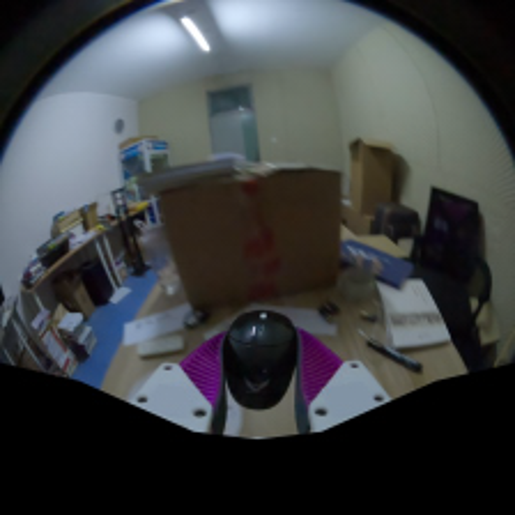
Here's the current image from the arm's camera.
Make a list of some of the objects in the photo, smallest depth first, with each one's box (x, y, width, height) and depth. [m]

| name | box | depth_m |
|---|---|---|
| black pen | [359, 329, 64, 43] | 0.322 |
| open notebook | [377, 278, 74, 71] | 0.347 |
| large cardboard box | [161, 166, 179, 142] | 0.439 |
| white paper sheet | [205, 303, 133, 37] | 0.440 |
| white paper sheet | [124, 303, 67, 42] | 0.460 |
| blue book | [340, 239, 74, 48] | 0.509 |
| clear plastic cup | [136, 221, 43, 73] | 0.521 |
| large cardboard box | [349, 138, 46, 78] | 1.633 |
| large cardboard box | [340, 202, 35, 33] | 2.005 |

